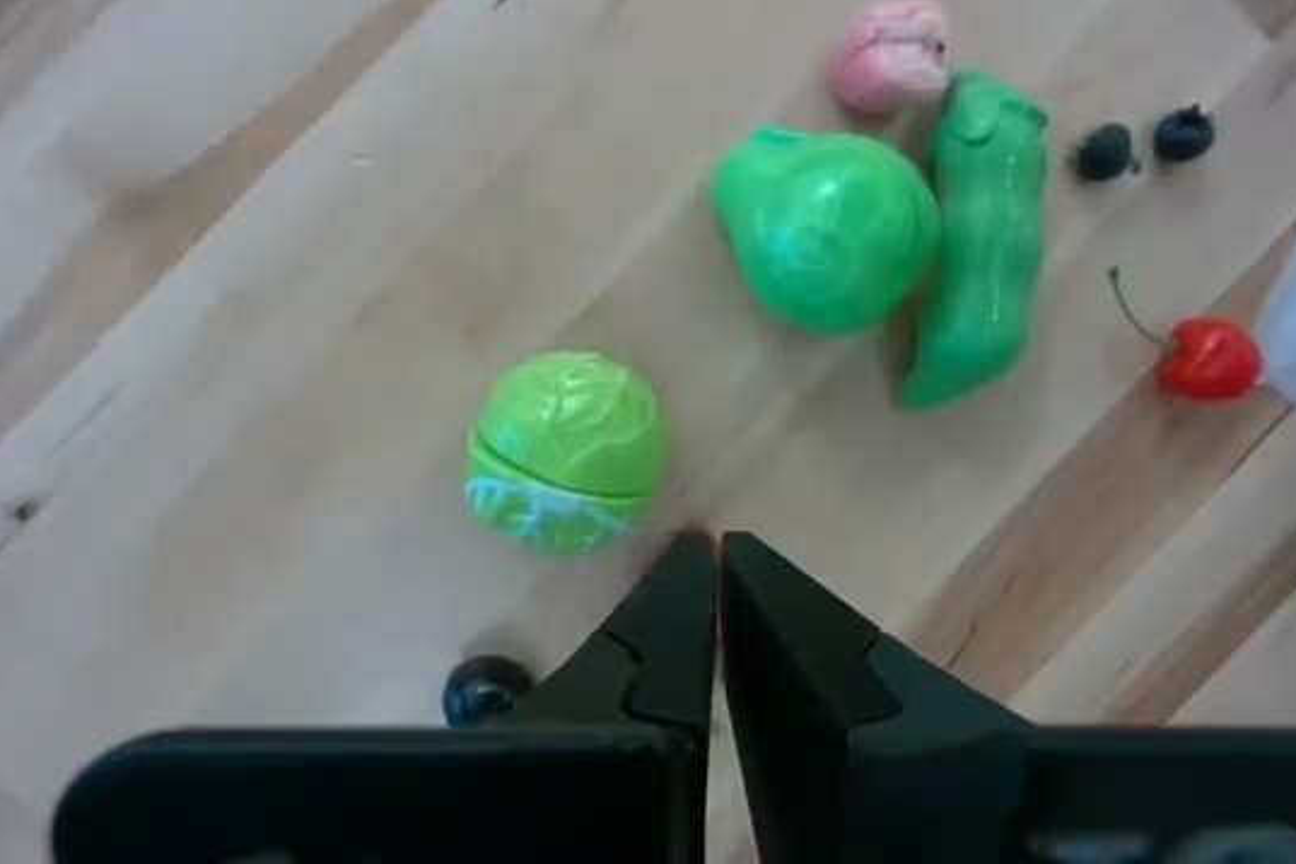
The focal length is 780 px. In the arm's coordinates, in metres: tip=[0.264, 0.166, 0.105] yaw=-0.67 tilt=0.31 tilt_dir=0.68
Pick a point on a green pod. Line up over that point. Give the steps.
Green pod: at (978, 237)
Going straight down, the gripper lands at: (665, 483)
Error right in the picture ≈ 0.079 m
Error up in the picture ≈ 0.066 m
Picture right, in the arm's axes = (cos(yaw), sin(yaw)) = (cos(-0.67), sin(-0.67)) = (0.784, -0.621)
Picture up, in the arm's axes = (-sin(yaw), cos(yaw)) = (0.621, 0.784)
Move = error right × picture right + error up × picture up = 0.079 × (0.784, -0.621) + 0.066 × (0.621, 0.784) = (0.103, 0.003) m
New position = tip + move = (0.264, 0.166) + (0.103, 0.003) = (0.367, 0.169) m
Length of the move = √(0.103² + 0.003²) = 0.103 m
Lined up to begin with (within 0.02 m)? 0.103 ≥ 0.02, so no
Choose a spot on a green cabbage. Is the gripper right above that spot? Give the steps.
Green cabbage: at (568, 450)
Going straight down, the gripper lands at: (665, 483)
Error right in the picture ≈ -0.026 m
Error up in the picture ≈ 0.012 m
Picture right, in the arm's axes = (cos(yaw), sin(yaw)) = (cos(-0.67), sin(-0.67)) = (0.784, -0.621)
Picture up, in the arm's axes = (-sin(yaw), cos(yaw)) = (0.621, 0.784)
Move = error right × picture right + error up × picture up = -0.026 × (0.784, -0.621) + 0.012 × (0.621, 0.784) = (-0.013, 0.026) m
New position = tip + move = (0.264, 0.166) + (-0.013, 0.026) = (0.251, 0.192) m
Length of the move = √((-0.013)² + 0.026²) = 0.029 m
Lined up (within 0.02 m)? 0.029 ≥ 0.02, so no
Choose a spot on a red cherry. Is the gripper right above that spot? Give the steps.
Red cherry: at (1207, 358)
Going straight down, the gripper lands at: (665, 483)
Error right in the picture ≈ 0.153 m
Error up in the picture ≈ 0.036 m
Picture right, in the arm's axes = (cos(yaw), sin(yaw)) = (cos(-0.67), sin(-0.67)) = (0.784, -0.621)
Picture up, in the arm's axes = (-sin(yaw), cos(yaw)) = (0.621, 0.784)
Move = error right × picture right + error up × picture up = 0.153 × (0.784, -0.621) + 0.036 × (0.621, 0.784) = (0.142, -0.067) m
New position = tip + move = (0.264, 0.166) + (0.142, -0.067) = (0.406, 0.099) m
Length of the move = √(0.142² + (-0.067)²) = 0.157 m
Lined up (within 0.02 m)? 0.157 ≥ 0.02, so no
